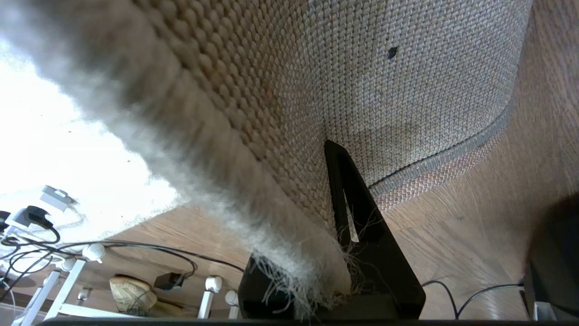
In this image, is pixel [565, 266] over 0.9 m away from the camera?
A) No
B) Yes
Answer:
A
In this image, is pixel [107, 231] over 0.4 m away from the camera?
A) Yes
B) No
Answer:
A
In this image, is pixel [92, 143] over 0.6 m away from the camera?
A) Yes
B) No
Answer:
B
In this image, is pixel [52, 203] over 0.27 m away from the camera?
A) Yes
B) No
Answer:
A
